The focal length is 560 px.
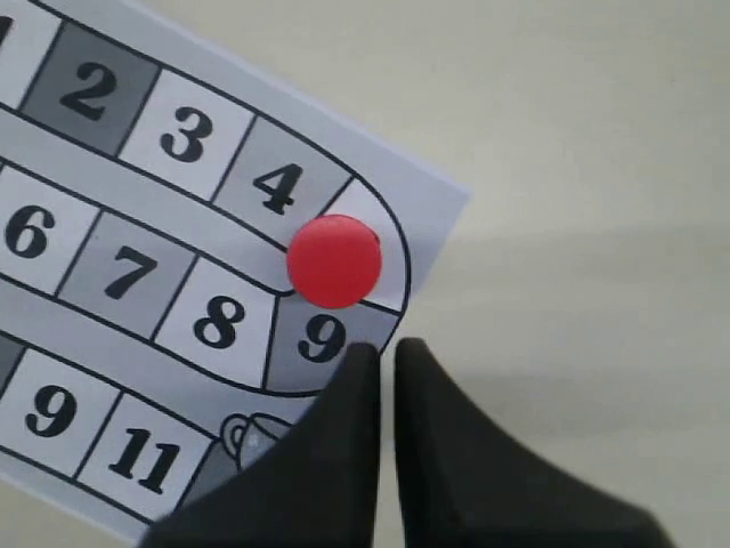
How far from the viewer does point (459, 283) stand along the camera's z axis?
252mm

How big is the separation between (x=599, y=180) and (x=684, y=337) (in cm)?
8.1

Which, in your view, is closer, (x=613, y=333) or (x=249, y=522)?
(x=249, y=522)

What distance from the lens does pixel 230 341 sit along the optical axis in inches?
9.86

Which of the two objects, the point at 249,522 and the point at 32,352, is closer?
the point at 249,522

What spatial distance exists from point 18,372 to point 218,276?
9.6cm

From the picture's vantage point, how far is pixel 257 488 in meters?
0.064

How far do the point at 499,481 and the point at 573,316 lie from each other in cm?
20.6

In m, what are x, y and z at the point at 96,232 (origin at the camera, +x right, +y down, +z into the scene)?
(-0.117, -0.008, 0.248)

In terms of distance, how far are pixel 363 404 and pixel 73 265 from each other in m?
0.205

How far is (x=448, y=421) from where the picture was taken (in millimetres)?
81

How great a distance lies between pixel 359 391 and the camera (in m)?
0.092

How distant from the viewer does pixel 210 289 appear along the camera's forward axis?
0.819ft

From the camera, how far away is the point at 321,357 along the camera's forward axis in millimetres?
252

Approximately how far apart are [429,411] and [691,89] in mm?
237

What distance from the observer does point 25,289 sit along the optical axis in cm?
24.8

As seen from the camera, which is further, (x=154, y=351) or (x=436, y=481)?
(x=154, y=351)

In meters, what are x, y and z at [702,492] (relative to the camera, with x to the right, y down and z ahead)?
(0.154, 0.110, 0.259)

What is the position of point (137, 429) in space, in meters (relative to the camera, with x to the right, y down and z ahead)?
(-0.100, 0.079, 0.251)

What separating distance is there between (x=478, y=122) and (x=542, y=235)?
0.058 meters

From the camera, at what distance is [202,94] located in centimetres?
24.7
